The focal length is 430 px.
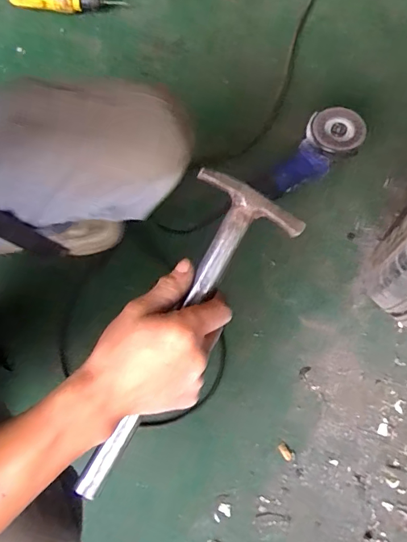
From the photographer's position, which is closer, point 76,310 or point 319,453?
point 319,453

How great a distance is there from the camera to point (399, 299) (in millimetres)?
487

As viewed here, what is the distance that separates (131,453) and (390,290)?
0.45 metres

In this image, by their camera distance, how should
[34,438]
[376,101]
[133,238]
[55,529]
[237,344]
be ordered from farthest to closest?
[376,101] > [133,238] > [237,344] > [55,529] > [34,438]

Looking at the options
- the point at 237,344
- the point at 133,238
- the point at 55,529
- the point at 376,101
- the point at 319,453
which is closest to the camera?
the point at 55,529

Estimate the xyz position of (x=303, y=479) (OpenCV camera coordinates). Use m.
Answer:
(0.150, 0.314, 0.644)

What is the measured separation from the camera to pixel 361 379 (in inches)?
27.66

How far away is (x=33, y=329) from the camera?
0.73m

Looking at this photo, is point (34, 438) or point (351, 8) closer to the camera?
point (34, 438)

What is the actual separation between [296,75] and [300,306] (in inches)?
21.72

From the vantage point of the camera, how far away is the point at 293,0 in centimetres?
109.7

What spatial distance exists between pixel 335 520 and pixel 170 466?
0.25 metres

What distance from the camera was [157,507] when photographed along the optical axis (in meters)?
0.62

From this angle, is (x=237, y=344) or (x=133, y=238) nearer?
(x=237, y=344)

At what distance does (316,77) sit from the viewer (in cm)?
96.7

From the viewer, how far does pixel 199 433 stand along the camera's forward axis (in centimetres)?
66.7

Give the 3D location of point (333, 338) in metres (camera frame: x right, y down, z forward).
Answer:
(0.223, 0.115, 0.730)

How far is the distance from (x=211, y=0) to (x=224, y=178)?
992mm

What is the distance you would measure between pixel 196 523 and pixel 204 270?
0.44 meters

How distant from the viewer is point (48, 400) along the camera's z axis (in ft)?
1.01

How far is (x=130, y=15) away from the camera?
1092 mm

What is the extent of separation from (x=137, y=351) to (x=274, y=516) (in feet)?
1.50

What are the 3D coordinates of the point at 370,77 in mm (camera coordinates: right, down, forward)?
(384, -444, 981)
